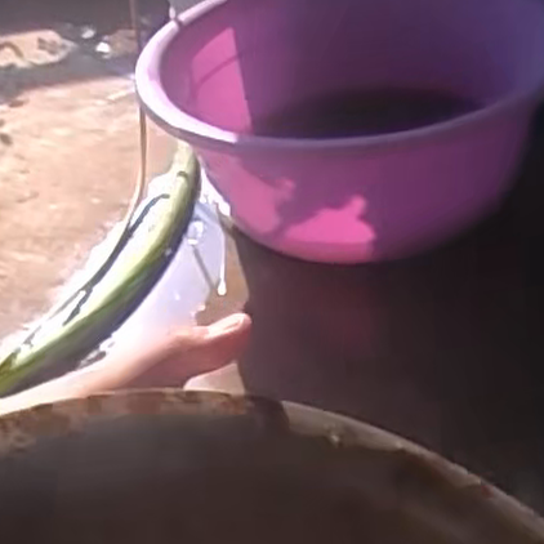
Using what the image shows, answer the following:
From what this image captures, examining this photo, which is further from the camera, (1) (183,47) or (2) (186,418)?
(1) (183,47)

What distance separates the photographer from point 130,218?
1.094m

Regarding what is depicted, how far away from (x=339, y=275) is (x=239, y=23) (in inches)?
13.69

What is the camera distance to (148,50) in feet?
3.540

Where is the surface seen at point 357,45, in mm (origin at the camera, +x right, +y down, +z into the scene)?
(109, -287, 1145)

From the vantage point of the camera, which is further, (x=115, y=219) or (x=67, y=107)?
(x=67, y=107)

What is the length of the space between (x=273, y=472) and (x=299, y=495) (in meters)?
0.018

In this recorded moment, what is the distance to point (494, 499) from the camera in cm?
37.5

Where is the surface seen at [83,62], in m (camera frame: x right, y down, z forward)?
(-0.301, -0.336, 1.472)

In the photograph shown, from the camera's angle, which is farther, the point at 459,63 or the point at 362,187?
the point at 459,63

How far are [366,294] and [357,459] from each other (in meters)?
0.668

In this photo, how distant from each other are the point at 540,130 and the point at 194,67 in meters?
0.524

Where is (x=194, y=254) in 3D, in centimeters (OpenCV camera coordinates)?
(-8.7, -2.0, 104.5)

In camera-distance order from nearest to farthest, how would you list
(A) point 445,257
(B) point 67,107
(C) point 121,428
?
1. (C) point 121,428
2. (A) point 445,257
3. (B) point 67,107

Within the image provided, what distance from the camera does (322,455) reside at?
0.344 m

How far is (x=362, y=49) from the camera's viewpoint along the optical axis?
1.144 meters

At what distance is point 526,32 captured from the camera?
1092mm

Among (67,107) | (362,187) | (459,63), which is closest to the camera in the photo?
(362,187)

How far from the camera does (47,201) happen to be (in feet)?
3.781

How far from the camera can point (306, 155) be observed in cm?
81.8

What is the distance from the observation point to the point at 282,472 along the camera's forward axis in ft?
1.109

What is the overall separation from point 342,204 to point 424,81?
1.167 ft

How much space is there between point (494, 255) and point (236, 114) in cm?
37.7
